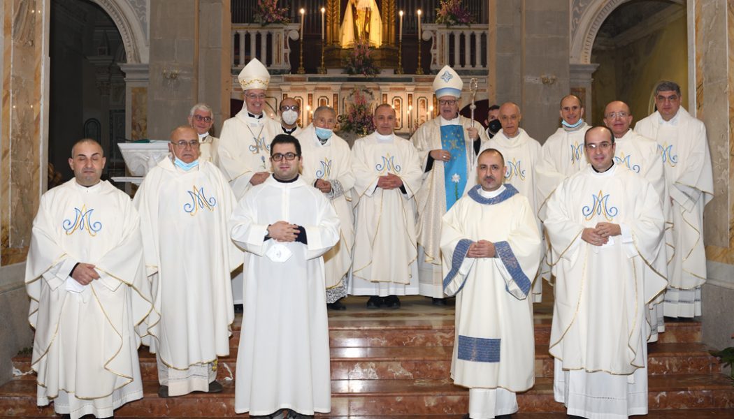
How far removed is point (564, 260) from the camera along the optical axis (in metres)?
5.43

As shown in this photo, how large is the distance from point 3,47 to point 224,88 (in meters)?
5.27

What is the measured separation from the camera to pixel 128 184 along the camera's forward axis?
43.5 ft

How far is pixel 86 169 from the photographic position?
205 inches

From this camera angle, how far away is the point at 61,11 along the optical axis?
17.1 m

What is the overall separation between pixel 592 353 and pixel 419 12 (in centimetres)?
1071

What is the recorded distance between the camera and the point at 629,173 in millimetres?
5410

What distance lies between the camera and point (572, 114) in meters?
7.13

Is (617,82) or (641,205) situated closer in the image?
(641,205)

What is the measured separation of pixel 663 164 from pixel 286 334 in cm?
367

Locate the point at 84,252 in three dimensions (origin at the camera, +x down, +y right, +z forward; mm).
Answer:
(311, -2040, 5195)

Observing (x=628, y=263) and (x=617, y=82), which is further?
(x=617, y=82)

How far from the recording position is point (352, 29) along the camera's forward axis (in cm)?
1641

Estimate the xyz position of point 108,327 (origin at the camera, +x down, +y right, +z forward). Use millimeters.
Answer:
(845, -1854, 5156)

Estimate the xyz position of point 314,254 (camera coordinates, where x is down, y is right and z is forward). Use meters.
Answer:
(0.32, -0.37, 5.04)

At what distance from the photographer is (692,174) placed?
663 cm

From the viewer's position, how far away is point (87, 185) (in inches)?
208

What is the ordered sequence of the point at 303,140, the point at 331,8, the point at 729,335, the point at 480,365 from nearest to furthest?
the point at 480,365
the point at 729,335
the point at 303,140
the point at 331,8

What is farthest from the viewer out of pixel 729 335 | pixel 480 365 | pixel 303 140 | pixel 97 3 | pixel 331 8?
pixel 331 8

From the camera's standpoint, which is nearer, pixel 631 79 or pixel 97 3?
pixel 97 3

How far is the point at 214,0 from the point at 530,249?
7935 millimetres

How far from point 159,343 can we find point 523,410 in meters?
2.89

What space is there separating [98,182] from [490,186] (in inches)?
114
